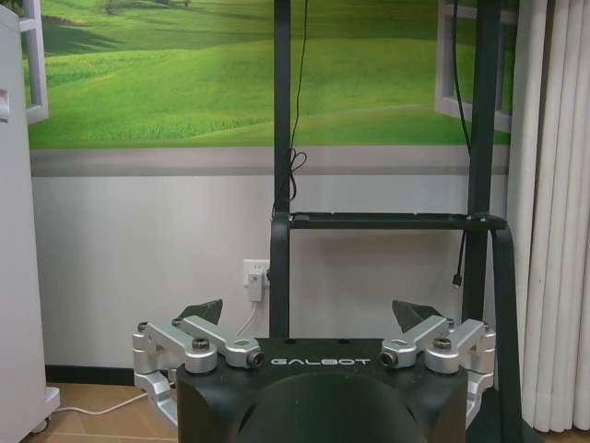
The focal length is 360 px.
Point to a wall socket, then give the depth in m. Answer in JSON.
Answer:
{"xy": [254, 266], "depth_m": 1.115}

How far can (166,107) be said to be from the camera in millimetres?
1083

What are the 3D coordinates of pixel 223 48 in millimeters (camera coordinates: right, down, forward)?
(-196, -515, 1052)

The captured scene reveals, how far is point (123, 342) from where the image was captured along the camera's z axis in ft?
3.863

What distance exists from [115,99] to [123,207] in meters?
0.329

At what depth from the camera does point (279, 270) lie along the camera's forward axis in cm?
83.6

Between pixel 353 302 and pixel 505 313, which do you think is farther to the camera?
pixel 353 302

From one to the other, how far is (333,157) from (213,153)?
1.178 feet

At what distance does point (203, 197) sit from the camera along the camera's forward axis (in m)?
1.107

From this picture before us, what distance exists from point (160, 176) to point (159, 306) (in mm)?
415

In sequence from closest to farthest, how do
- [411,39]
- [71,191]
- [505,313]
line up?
[505,313], [411,39], [71,191]

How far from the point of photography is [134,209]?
112.8 centimetres

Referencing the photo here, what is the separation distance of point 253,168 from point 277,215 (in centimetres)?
24.1

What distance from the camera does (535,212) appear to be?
0.918 m

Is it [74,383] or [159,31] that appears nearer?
[159,31]

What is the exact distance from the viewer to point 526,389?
0.942m

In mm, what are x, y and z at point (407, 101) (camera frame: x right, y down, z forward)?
(336, -352, 1034)

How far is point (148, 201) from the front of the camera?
3.679 feet
